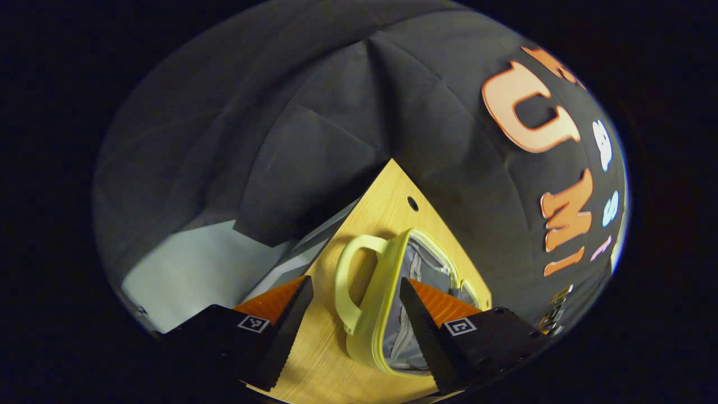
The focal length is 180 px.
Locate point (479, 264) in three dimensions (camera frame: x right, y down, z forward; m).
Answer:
(0.658, 0.358, 0.758)

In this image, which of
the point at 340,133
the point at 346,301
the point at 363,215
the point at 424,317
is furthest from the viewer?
the point at 340,133

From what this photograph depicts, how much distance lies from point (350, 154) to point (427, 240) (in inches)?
17.65

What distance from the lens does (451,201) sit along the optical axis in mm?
648

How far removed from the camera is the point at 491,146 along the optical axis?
0.433 m

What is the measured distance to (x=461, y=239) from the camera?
74.0 cm

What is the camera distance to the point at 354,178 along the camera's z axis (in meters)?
0.706

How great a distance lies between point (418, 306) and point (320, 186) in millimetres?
657

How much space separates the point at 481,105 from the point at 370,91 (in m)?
0.351

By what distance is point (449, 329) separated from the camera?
0.202 feet

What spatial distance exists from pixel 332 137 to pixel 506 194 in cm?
68.6

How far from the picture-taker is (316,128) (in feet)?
1.736

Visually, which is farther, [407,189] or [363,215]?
[407,189]

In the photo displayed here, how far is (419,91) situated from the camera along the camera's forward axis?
416mm

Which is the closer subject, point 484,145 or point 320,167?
point 484,145

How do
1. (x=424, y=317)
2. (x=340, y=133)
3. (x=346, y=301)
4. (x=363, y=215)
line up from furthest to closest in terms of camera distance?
(x=340, y=133)
(x=363, y=215)
(x=346, y=301)
(x=424, y=317)

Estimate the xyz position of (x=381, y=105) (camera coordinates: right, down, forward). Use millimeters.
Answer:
(75, -362, 489)

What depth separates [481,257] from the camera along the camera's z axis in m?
0.739

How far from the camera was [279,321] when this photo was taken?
0.075 metres

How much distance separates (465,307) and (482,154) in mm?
579

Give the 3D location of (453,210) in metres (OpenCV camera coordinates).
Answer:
(0.399, 0.024, 0.673)

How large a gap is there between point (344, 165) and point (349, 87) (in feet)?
1.075
